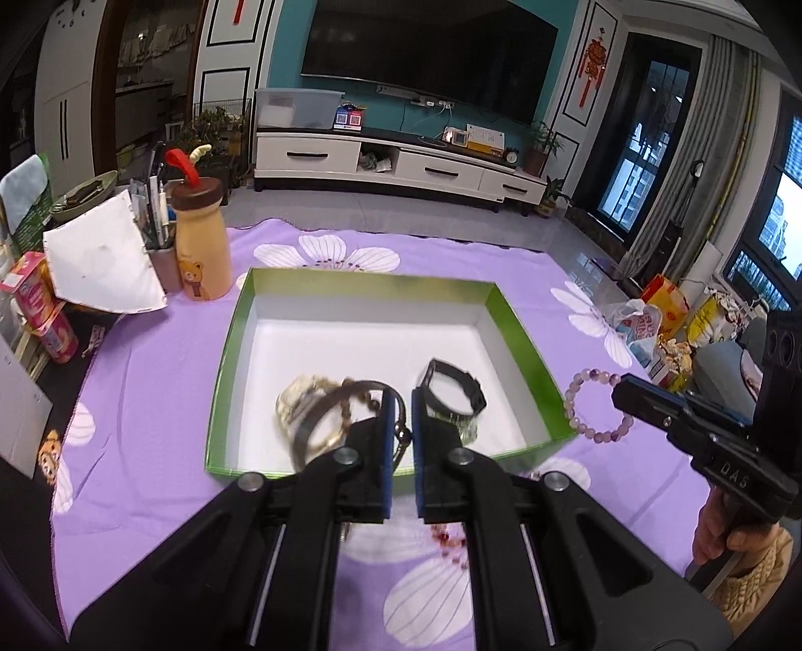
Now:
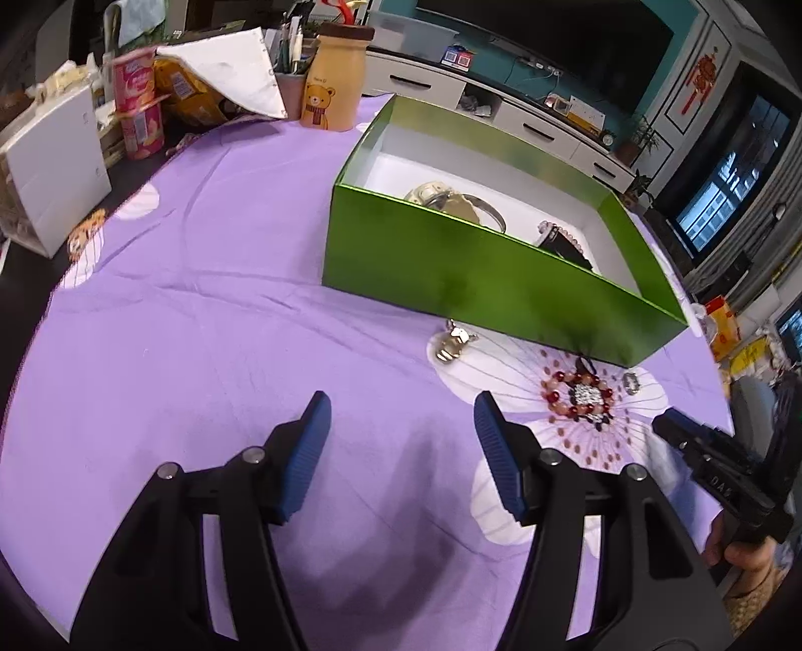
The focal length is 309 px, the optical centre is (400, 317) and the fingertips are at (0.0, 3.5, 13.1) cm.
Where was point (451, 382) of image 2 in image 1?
[351, 553]
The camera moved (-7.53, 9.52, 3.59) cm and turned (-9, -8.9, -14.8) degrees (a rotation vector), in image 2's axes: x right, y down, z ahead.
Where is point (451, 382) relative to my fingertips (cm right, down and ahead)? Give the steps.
Match in image 1: (351, 553)
Lens distortion: too large to triangulate
Depth ≈ 17.2 cm
Right of the camera = (x − centre x) × depth / focal length = (451 − 400) × 17.2 / 309 = 2.8 cm
Down from the camera = (y − centre y) × depth / focal length = (382 − 317) × 17.2 / 309 = 3.6 cm
Offset = (right, down, depth) − fingertips = (2.8, 3.6, 17.2) − (0.0, 3.5, 13.1) = (2.8, 0.1, 4.1) cm
Between the fingers? no
